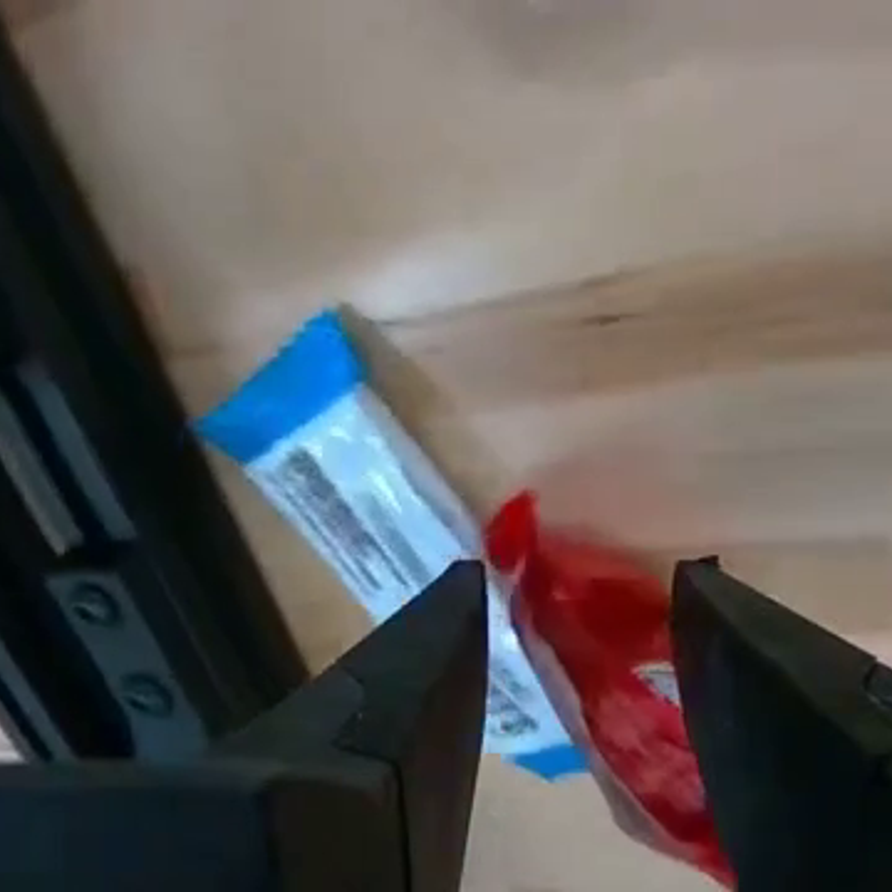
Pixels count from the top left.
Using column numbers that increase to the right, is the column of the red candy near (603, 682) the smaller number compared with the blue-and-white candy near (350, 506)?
no
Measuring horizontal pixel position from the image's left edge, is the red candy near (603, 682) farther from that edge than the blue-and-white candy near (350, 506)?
yes
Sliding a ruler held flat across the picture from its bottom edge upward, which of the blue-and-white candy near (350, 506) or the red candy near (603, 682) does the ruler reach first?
the red candy
